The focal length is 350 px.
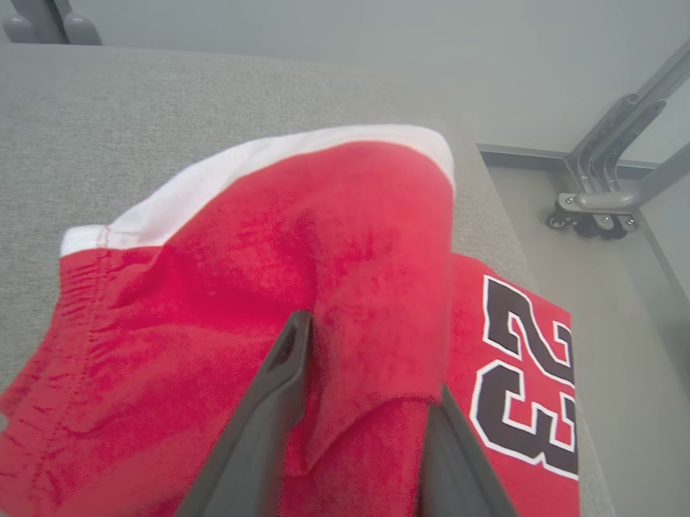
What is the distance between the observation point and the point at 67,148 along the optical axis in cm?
22.4

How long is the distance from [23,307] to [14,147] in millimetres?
125

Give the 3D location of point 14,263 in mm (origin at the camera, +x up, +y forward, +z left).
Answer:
(-2, 173, 167)

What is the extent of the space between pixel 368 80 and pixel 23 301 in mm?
289

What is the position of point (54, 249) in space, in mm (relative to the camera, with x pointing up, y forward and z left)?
(5, 180, 151)

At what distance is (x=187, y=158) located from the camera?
0.755 feet

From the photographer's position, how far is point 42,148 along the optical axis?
221 mm

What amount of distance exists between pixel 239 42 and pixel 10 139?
15.08 inches

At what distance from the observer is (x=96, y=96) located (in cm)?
25.8

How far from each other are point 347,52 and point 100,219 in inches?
18.33

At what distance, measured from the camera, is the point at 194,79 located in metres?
0.28

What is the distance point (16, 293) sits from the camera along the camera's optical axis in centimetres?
16.4

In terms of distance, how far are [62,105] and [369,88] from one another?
22.9cm

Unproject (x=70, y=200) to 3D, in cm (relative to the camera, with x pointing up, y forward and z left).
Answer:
(3.3, 20.0, 15.6)

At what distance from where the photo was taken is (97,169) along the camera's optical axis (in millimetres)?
216

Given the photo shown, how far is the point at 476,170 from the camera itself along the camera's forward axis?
10.36 inches

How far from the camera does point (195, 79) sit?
28.4 cm
